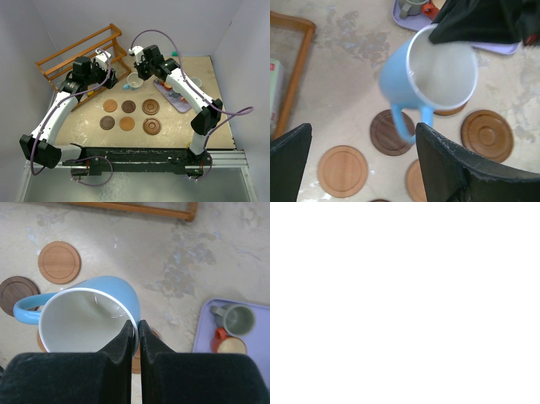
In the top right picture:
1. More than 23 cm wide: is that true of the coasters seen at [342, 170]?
no
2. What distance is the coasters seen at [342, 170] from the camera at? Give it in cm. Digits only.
38.5
